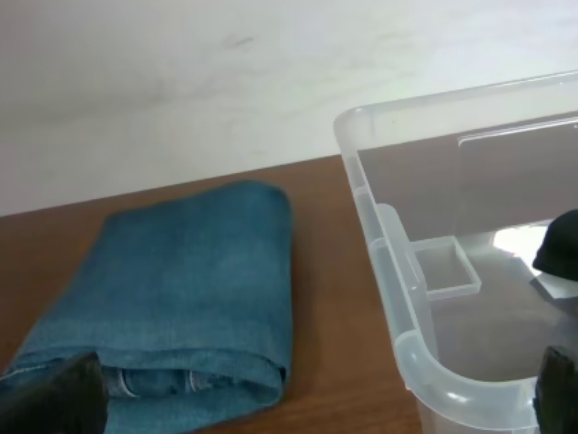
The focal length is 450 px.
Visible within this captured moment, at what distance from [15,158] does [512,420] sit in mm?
683

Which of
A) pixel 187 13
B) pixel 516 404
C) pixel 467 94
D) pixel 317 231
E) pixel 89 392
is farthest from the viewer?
pixel 187 13

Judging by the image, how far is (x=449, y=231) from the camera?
15.53 inches

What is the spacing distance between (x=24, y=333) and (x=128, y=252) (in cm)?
12.9

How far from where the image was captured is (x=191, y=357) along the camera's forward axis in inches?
11.30

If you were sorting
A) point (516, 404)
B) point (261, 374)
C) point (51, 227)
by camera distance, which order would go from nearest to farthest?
point (516, 404), point (261, 374), point (51, 227)

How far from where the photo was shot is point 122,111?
601 millimetres

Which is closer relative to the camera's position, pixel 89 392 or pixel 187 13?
pixel 89 392

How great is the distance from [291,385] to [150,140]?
0.43 meters

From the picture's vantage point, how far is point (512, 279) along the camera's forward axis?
338mm

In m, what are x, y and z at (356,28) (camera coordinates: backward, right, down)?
(-0.546, 0.084, -0.234)

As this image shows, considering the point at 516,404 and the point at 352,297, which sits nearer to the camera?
the point at 516,404

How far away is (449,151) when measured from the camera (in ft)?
1.18

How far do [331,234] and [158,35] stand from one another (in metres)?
0.33

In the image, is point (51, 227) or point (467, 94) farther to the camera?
point (51, 227)

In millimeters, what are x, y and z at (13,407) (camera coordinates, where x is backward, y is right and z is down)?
(-73, -43, 30)

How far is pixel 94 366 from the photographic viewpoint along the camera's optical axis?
0.10 meters

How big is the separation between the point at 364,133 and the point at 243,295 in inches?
6.19

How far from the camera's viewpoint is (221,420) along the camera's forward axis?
0.28 metres

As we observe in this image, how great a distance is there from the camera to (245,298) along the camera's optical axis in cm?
32.3

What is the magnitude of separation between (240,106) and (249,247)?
0.929 feet

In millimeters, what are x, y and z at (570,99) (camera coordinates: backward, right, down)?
(-336, 224, -94)

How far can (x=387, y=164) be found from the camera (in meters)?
0.37
